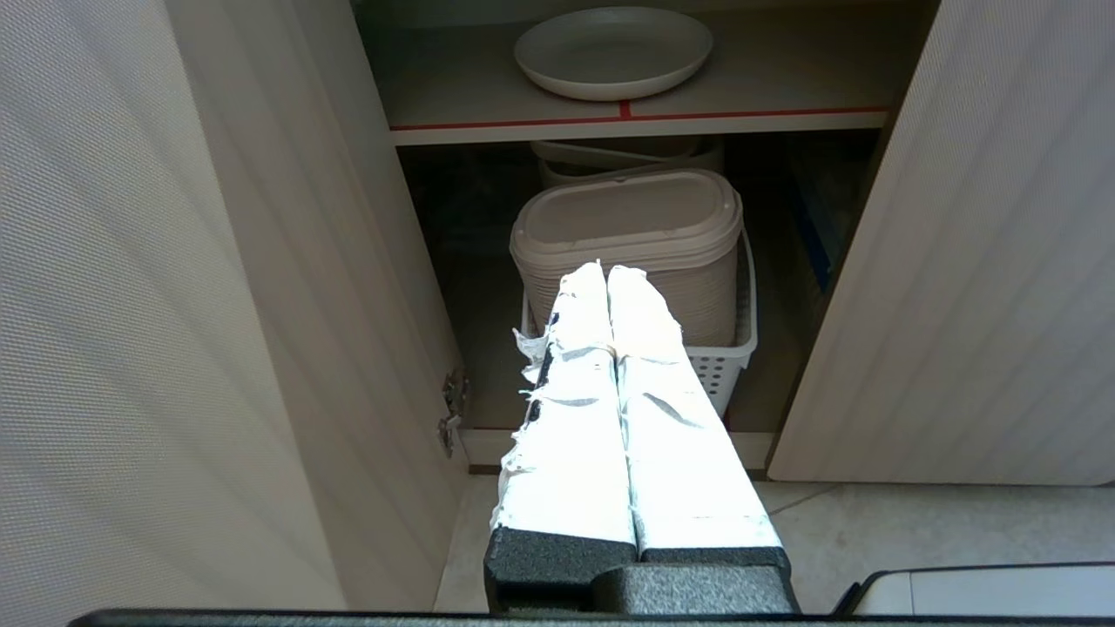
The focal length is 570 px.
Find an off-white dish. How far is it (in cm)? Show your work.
Pixel: (612, 50)
Edges: (514, 57), (710, 51)
Size in the image = √((710 − 514)² + (57 − 51)²) = 196 px
True size ≈ 19.5 cm
Depth = focal length × true size ÷ size in the image = 570 × 19.5 ÷ 196 = 56.7 cm
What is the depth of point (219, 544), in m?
0.33
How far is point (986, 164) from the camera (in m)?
0.39
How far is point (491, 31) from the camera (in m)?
0.69
